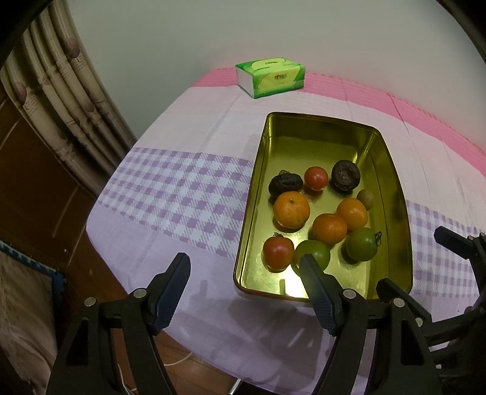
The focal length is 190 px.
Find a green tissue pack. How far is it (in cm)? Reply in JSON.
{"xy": [265, 77], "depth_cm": 31.6}
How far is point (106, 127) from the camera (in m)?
0.756
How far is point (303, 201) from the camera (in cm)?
19.1
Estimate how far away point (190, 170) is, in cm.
27.0
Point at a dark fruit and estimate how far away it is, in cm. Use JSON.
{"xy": [345, 174], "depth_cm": 20.8}
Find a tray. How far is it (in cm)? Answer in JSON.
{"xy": [296, 142], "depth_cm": 27.2}
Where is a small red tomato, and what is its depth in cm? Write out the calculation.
Position in the image: (316, 179)
Endpoints: (307, 169), (325, 187)
Size in the image = sqrt((325 - 307)^2 + (187 - 169)^2) = 25 px
True size ≈ 3.0 cm
Distance = focal length * true size / size in the image = 190 * 3.0 / 25 = 22.8 cm
